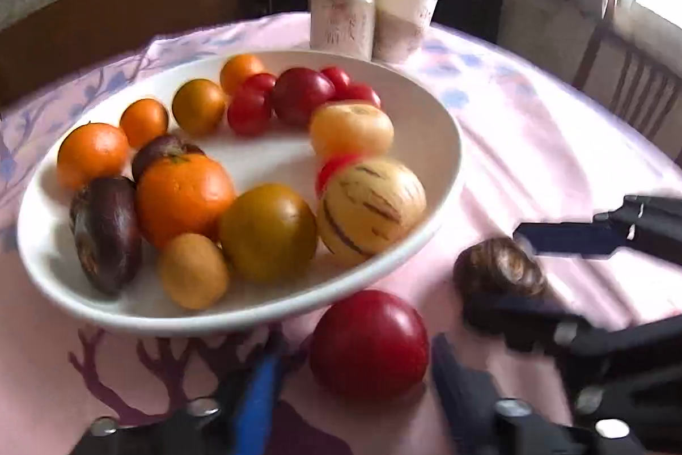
> Quick check: is the red round fruit near <370, 344> more than 2 inches wide? Return JSON.
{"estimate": false}
> Up or down in the image: which way must the red round fruit near <370, 344> move to reach the paper cup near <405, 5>? Return JSON.
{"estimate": "up"}
> depth relative to the camera, the white plate near <427, 137> vs the red round fruit near <370, 344>: farther or closer? Return JSON.
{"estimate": "farther"}
> Is the paper cup closer to the camera than the white plate near <427, 137>? Answer closer if so, farther if not. Return JSON.
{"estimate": "farther"}
> can you tell me if the red round fruit near <370, 344> is down or up from the white plate near <427, 137> in the picture? Return JSON.
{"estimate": "down"}
